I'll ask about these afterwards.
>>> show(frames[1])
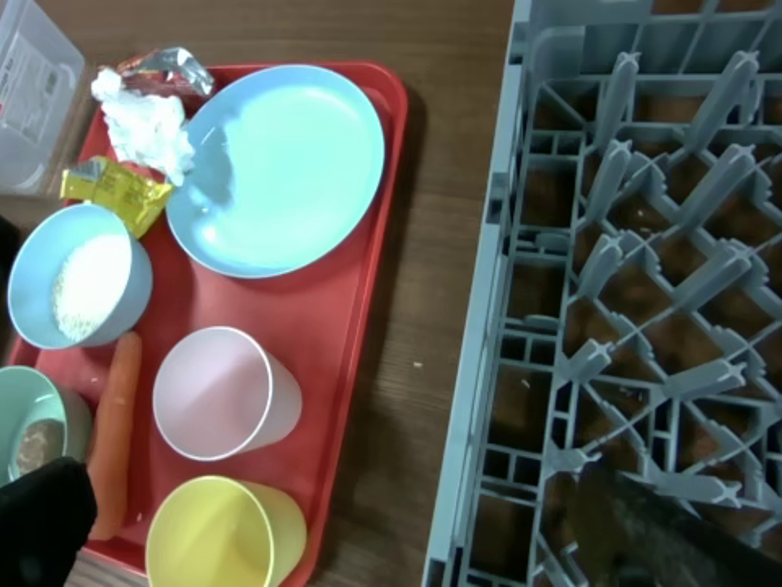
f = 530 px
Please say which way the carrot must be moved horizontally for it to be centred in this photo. Right.
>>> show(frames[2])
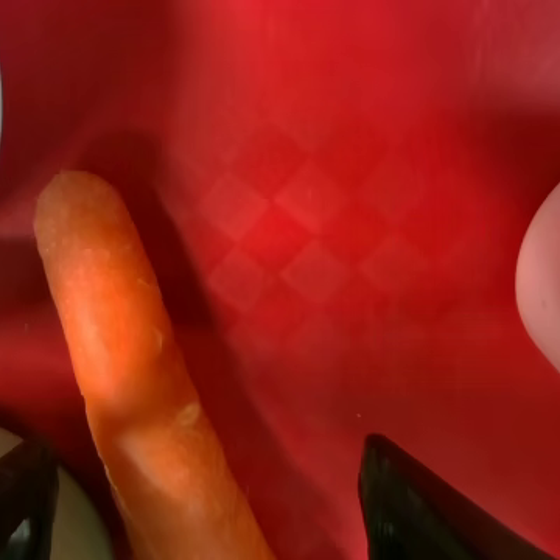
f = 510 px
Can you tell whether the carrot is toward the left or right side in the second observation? Left.
